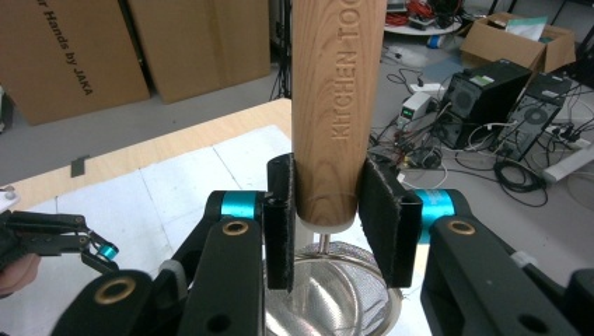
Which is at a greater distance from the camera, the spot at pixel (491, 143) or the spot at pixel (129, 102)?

the spot at pixel (129, 102)

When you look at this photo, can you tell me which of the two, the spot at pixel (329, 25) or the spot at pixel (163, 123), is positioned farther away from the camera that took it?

the spot at pixel (163, 123)

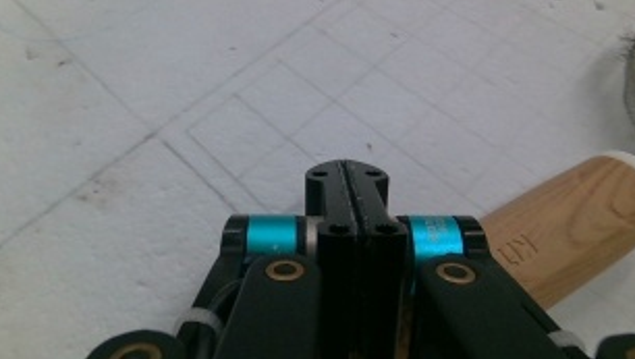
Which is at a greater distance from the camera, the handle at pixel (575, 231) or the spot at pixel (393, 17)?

the spot at pixel (393, 17)

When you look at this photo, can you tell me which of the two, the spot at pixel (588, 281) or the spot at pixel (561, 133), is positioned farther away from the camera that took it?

the spot at pixel (561, 133)

